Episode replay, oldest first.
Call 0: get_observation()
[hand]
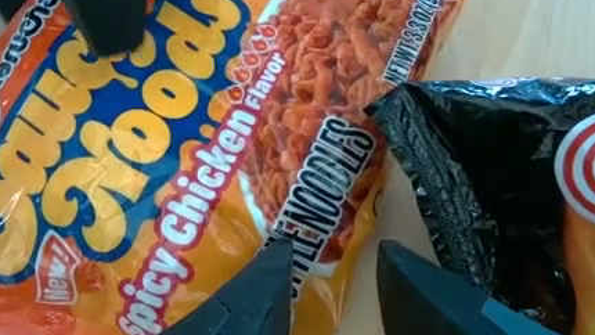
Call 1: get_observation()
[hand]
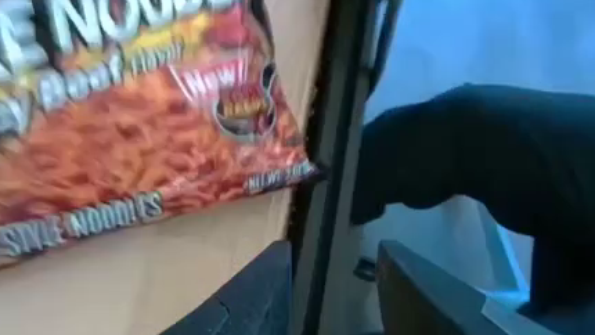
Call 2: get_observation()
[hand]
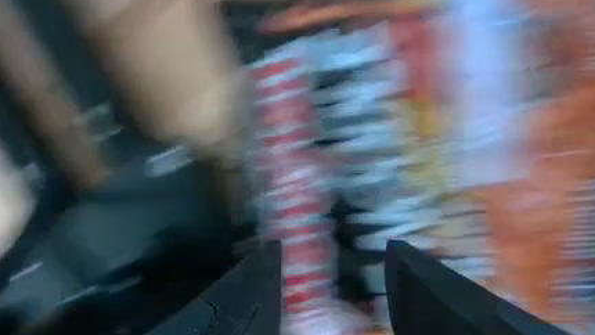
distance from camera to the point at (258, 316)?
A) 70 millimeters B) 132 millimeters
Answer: A
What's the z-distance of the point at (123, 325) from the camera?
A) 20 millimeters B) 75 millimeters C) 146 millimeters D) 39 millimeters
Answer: C
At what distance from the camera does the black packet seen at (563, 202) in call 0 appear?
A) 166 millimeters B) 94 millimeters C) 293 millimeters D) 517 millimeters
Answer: B
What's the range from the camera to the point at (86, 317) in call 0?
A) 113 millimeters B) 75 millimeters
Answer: A
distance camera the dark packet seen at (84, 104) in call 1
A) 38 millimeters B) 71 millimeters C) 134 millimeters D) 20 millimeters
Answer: C
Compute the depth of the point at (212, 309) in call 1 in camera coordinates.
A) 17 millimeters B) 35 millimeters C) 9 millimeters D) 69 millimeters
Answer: D
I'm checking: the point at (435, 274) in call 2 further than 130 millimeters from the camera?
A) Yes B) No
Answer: B
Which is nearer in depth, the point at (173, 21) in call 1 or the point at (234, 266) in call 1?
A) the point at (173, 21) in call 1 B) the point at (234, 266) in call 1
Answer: A
